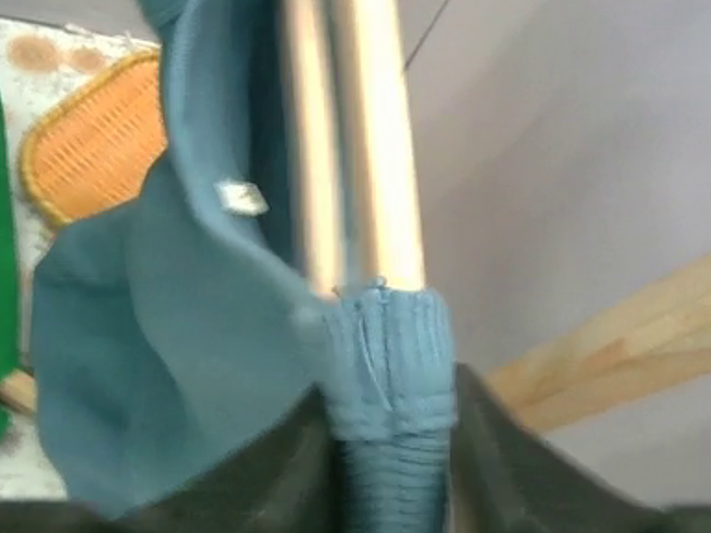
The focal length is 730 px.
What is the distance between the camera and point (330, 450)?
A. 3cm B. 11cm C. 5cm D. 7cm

B

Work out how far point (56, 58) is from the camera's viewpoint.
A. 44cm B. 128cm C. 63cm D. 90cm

C

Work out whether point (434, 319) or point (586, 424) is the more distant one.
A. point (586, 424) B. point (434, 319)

A

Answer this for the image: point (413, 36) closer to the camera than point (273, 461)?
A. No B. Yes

A

